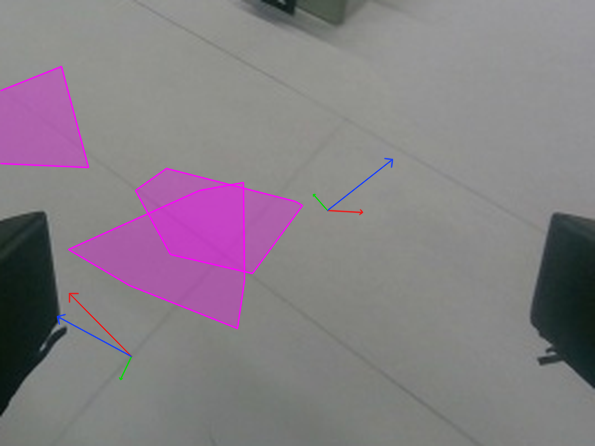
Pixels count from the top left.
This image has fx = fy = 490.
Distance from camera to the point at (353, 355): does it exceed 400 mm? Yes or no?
no
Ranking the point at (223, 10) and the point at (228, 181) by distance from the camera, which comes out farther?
Probably the point at (223, 10).
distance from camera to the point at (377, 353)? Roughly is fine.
Around 189 mm.
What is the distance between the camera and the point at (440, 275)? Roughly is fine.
About 206 mm.
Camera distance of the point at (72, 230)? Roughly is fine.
About 200 mm from the camera.
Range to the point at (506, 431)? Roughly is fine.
The point at (506, 431) sits about 180 mm away.
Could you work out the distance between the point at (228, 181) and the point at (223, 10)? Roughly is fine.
~119 mm
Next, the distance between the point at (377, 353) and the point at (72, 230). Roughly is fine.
136 mm
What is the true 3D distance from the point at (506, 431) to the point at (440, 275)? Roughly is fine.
Straight line: 60 mm.
